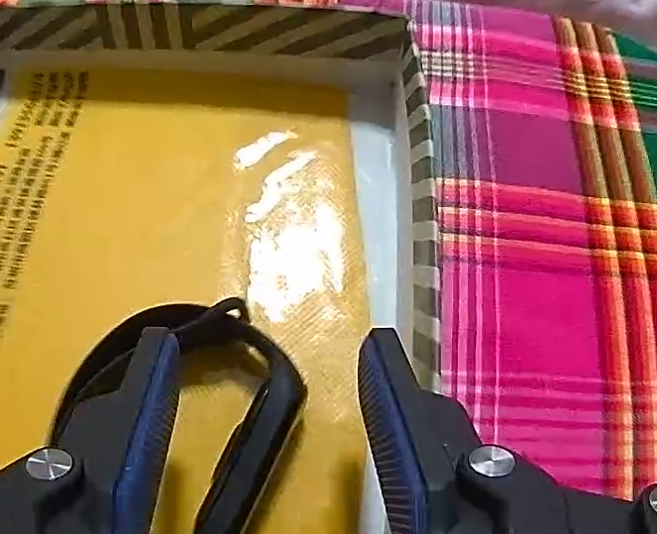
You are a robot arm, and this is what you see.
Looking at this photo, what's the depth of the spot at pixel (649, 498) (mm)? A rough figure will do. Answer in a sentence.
In camera coordinates, the spot at pixel (649, 498) has a depth of 77 mm.
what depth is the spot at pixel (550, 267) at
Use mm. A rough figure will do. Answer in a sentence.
From the lens, the spot at pixel (550, 267) is about 182 mm away.
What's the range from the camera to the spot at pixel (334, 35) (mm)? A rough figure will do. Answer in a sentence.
The picture puts the spot at pixel (334, 35) at a depth of 190 mm.
